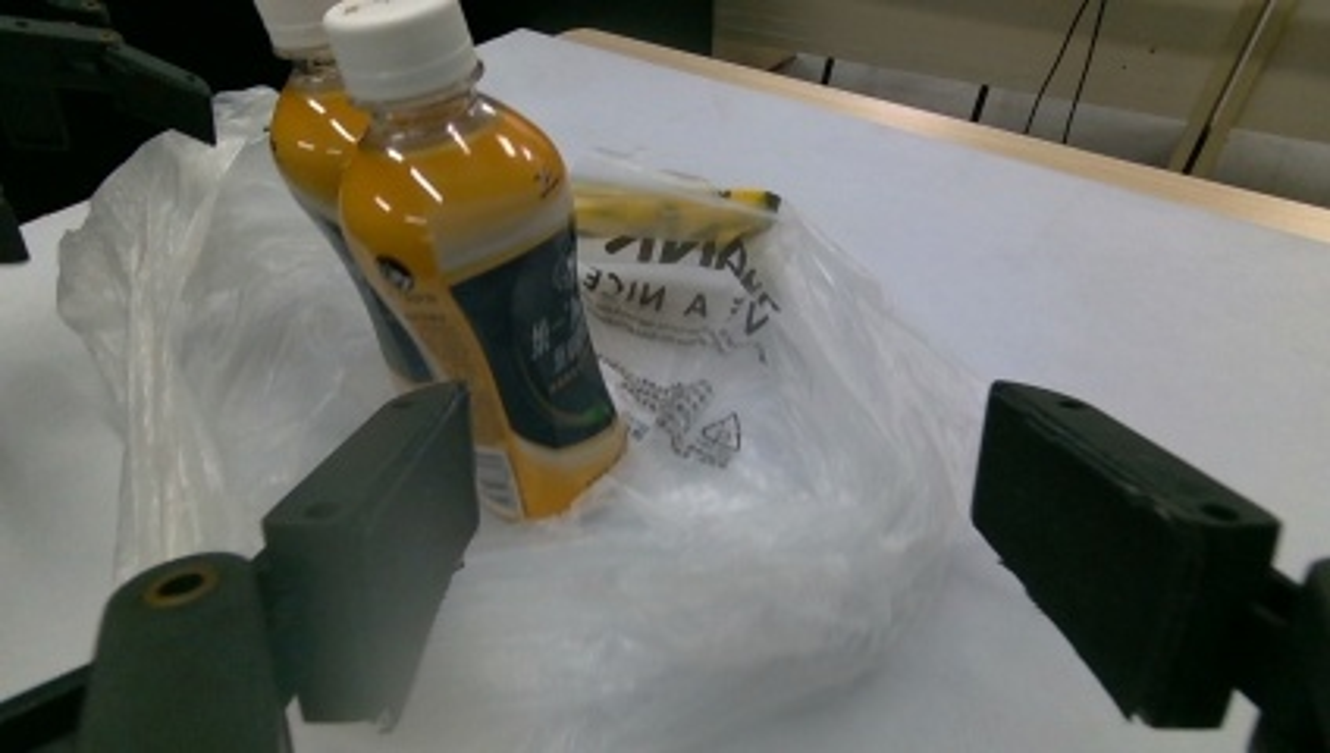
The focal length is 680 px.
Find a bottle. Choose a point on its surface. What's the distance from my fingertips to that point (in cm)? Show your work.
Where the fingertips would meet: pixel (717, 428), depth ≈ 11.2 cm
Bottle: pixel (459, 230), depth ≈ 16.2 cm
Ahead = object depth - fingertip depth = 16.2 - 11.2 = 5.0 cm
Right of the fingertips ≈ -5.7 cm
Down from the fingertips ≈ -4.3 cm
Distance = √(ahead² + right² + down²) = √(5.0² + (-5.7)² + (-4.3)²) = 8.7 cm
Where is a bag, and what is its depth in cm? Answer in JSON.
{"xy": [666, 613], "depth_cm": 20.2}
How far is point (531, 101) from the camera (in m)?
0.52
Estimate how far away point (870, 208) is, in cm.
36.4
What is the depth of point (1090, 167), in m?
0.40
